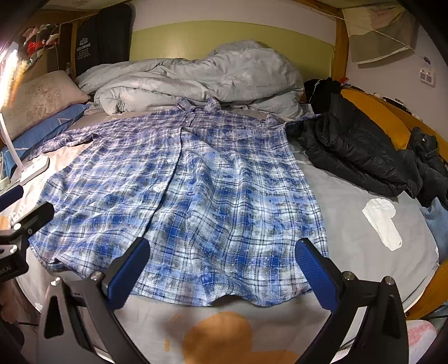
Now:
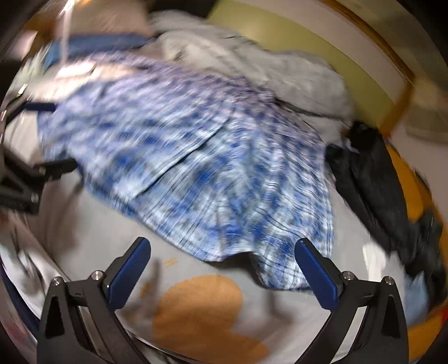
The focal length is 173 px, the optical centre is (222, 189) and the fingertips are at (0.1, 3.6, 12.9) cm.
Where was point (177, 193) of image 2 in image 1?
[156, 258]
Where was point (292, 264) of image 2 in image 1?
[286, 274]
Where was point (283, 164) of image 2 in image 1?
[245, 175]
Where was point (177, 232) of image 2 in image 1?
[169, 292]
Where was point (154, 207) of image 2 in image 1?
[143, 278]
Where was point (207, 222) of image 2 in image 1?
[191, 272]
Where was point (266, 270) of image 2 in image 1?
[260, 293]
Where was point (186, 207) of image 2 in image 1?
[168, 267]
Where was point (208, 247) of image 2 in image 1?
[199, 294]
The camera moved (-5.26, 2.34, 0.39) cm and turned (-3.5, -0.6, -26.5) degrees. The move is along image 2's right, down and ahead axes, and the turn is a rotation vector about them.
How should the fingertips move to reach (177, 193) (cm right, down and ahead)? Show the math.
Same point in image 1: (156, 258)
Lens distortion: too large to triangulate
Estimated depth ≈ 17.8 cm
Right of the camera ≈ -4.8 cm
Down from the camera ≈ 0.4 cm
From the fingertips = (right, down, depth) - fingertips = (-4.8, 0.4, 17.8) - (0.1, 3.6, 12.9) = (-4.9, -3.2, 4.9) cm
Between the fingers? no
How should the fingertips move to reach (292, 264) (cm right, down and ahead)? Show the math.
Same point in image 1: (286, 274)
Lens distortion: too large to triangulate
Estimated depth ≈ 17.0 cm
Right of the camera ≈ 7.9 cm
Down from the camera ≈ 8.5 cm
From the fingertips = (right, down, depth) - fingertips = (7.9, 8.5, 17.0) - (0.1, 3.6, 12.9) = (7.8, 4.9, 4.1) cm
Between the fingers? no
